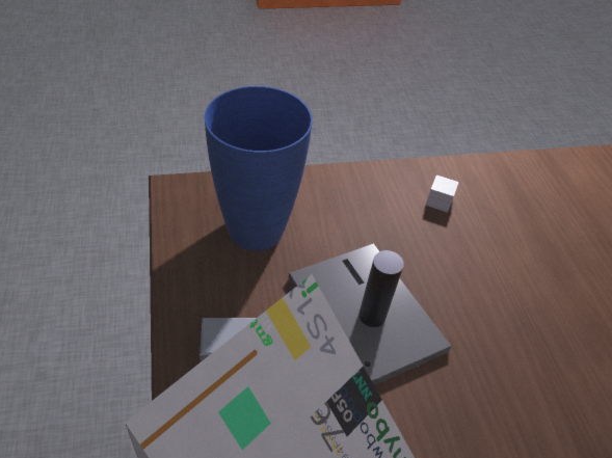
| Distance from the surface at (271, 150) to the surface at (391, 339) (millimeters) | 150 |
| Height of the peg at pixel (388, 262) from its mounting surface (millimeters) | 59 |
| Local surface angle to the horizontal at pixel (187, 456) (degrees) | 43 |
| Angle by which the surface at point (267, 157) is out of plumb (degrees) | 0 |
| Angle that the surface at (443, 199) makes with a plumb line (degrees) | 1 |
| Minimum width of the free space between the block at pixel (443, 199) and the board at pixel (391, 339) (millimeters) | 72 |
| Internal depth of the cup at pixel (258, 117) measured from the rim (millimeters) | 102 |
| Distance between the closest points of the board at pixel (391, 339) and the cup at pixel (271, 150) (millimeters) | 31 |
